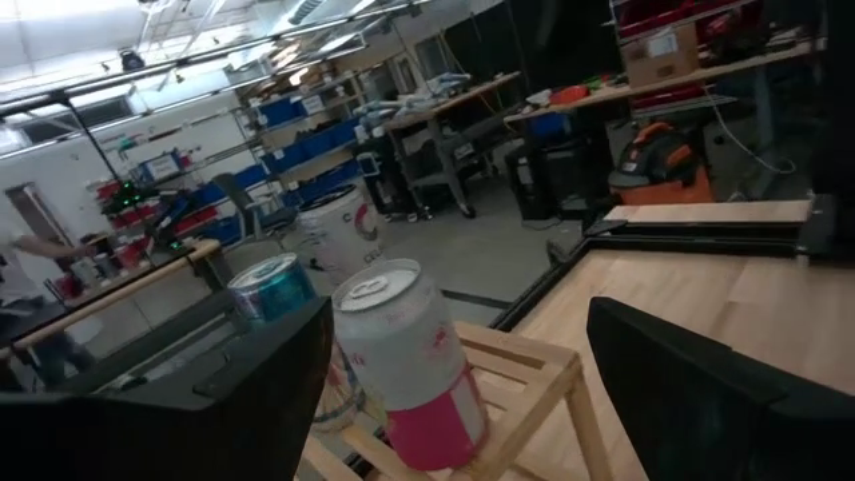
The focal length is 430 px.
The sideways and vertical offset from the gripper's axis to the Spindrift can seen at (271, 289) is 118 mm to the left and 73 mm down.
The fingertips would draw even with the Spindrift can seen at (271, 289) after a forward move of 168 mm.
